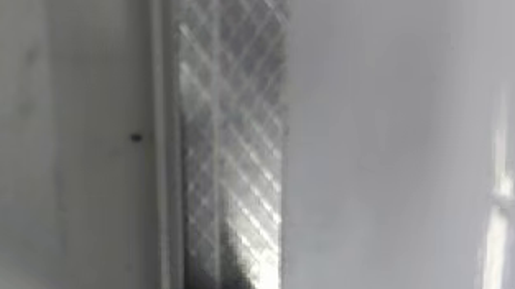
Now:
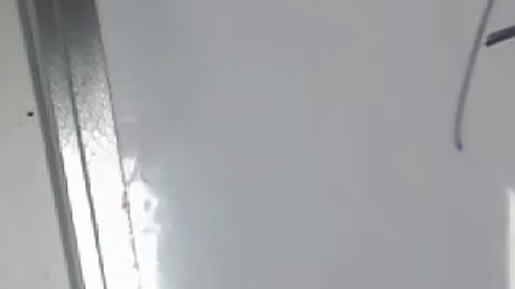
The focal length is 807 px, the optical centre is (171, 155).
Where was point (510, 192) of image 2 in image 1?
out of view
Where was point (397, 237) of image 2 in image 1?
out of view
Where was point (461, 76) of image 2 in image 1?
out of view
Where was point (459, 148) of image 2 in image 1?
out of view
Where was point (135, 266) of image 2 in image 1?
out of view
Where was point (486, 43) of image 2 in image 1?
out of view
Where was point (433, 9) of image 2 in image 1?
out of view
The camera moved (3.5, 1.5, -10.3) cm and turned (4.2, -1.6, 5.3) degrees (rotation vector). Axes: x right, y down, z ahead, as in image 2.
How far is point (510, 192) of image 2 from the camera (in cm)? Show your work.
In image 1: out of view, so can't triangulate
Estimated depth ≈ 26.1 cm
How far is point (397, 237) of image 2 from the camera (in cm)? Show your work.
In image 1: out of view, so can't triangulate
Estimated depth ≈ 25.4 cm
